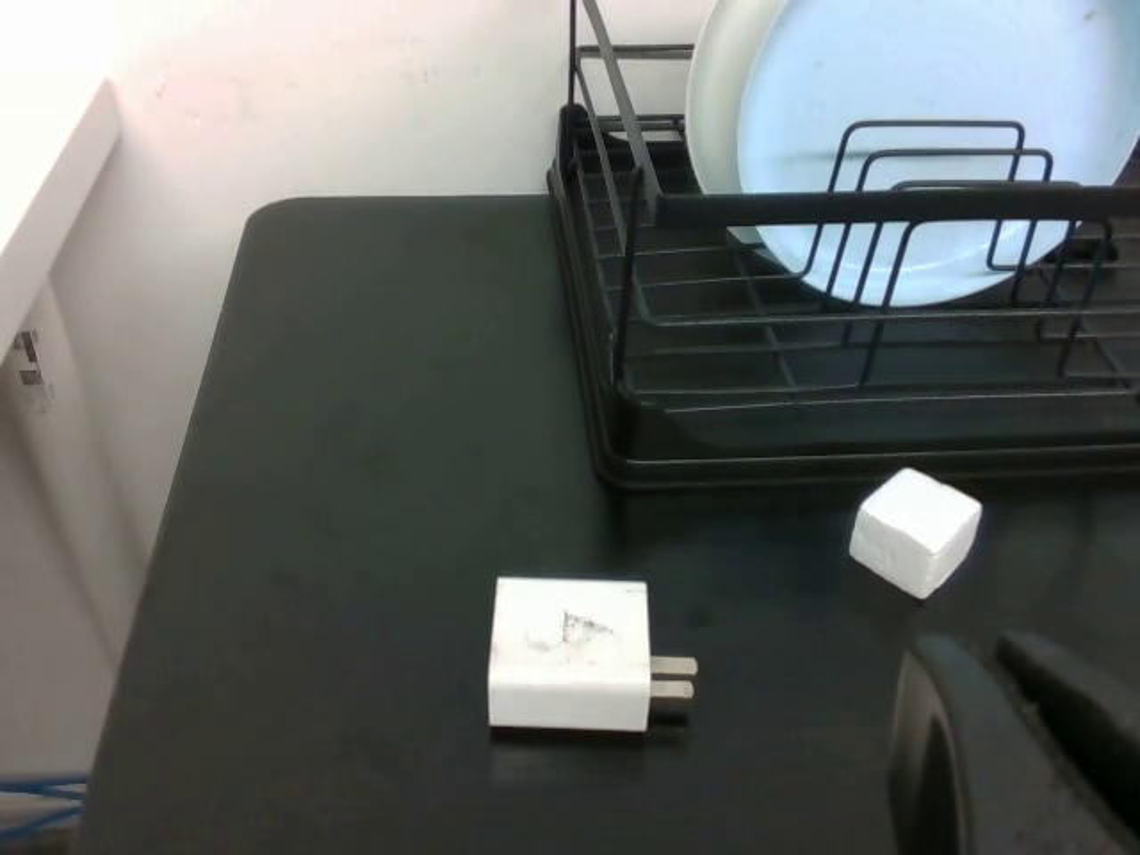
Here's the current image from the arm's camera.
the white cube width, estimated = 0.047 metres
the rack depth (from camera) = 0.469 metres
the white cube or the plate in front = the white cube
